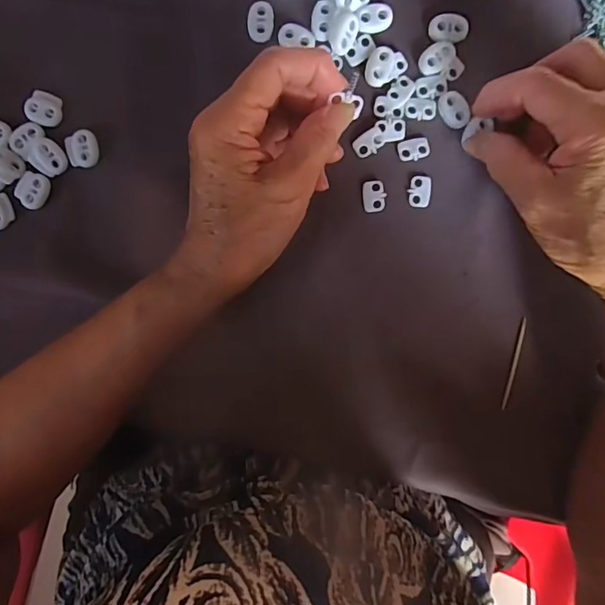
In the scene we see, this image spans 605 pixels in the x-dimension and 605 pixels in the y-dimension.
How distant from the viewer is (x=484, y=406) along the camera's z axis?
0.32m

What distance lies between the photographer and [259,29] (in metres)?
0.28

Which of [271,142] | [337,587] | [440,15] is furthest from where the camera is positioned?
[440,15]

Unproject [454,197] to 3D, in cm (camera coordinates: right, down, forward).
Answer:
(9.0, -6.5, 30.4)

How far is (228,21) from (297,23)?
4.1 centimetres

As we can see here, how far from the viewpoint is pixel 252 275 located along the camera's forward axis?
24.2 cm

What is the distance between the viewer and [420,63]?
29.2 cm

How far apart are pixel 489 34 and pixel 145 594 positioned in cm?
35.2

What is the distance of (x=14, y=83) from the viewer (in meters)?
0.27

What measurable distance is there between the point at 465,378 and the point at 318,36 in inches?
9.06

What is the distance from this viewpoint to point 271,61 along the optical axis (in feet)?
0.71

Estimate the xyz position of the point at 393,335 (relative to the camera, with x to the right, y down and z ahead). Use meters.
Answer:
(0.055, 0.021, 0.312)

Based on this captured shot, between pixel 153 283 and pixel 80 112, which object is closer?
pixel 153 283

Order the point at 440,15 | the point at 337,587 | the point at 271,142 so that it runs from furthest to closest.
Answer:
the point at 440,15
the point at 271,142
the point at 337,587

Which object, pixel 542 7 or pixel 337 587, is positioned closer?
pixel 337 587

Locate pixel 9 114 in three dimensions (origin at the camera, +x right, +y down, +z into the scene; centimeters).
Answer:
(-18.1, -11.6, 26.6)

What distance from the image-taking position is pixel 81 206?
27.9 cm

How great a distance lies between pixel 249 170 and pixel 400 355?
0.16m

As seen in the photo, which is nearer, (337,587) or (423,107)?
(337,587)

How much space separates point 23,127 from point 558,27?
1.076 ft

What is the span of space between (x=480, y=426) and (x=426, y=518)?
0.08m

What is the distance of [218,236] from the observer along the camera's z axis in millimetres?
226

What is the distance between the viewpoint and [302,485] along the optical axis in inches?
12.15
